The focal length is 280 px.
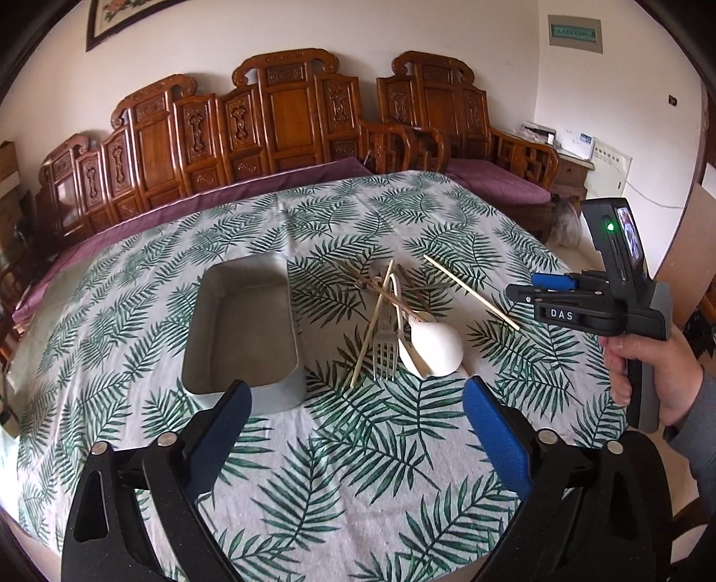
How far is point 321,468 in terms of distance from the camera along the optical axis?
0.693 ft

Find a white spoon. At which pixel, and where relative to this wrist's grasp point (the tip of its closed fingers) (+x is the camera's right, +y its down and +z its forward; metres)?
(432,347), offset (0.075, 0.008, 0.136)

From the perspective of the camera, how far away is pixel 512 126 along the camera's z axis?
1359 millimetres

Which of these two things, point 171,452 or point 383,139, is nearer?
point 171,452

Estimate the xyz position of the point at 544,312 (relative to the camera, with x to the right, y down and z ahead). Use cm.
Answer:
(15.4, 0.7, 18.9)

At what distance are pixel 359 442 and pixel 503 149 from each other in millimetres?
1642

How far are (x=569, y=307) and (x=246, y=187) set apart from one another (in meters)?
1.191

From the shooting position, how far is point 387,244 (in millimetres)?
464

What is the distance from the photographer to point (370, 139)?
109.5 centimetres

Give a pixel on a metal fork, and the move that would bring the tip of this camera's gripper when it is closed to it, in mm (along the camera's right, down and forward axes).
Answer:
(386, 349), offset (33, 16, 173)

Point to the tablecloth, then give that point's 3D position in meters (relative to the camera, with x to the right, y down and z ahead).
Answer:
[358, 470], at (0.001, 0.146, 0.211)

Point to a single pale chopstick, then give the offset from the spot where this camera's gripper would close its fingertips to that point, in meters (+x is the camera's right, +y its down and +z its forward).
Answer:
(470,291), offset (0.162, -0.054, 0.240)

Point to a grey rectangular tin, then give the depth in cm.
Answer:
[244,331], 32.8 cm

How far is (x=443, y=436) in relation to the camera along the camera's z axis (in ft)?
0.756

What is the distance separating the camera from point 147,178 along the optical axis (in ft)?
3.190

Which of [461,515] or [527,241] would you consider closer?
[461,515]

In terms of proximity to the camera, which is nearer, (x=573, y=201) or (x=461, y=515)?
(x=461, y=515)

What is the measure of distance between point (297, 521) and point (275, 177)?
1.214 meters

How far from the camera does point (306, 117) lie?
3.533ft

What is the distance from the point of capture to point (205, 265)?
443 millimetres

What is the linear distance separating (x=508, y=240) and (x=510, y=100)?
161.9cm

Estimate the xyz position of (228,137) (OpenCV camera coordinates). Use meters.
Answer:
(-0.608, -0.790, 1.019)
